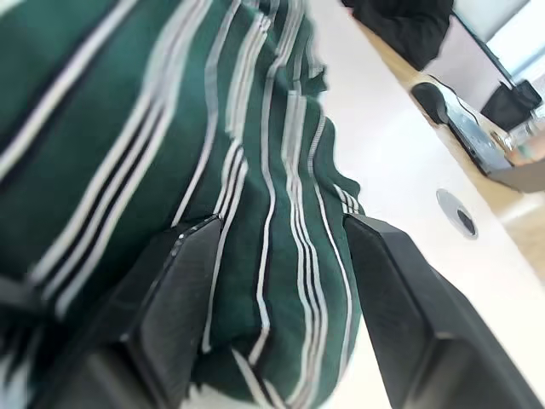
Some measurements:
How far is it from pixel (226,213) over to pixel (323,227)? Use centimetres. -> Close to 5.7cm.
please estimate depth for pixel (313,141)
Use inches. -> Roughly 7.0in from the viewpoint.
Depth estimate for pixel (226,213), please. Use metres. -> Its depth is about 0.104m.
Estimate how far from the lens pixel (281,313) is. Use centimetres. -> It's roughly 9.4cm from the lens.
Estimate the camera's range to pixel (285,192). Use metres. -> The camera is 0.135m from pixel (285,192).
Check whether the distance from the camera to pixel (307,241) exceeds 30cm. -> no
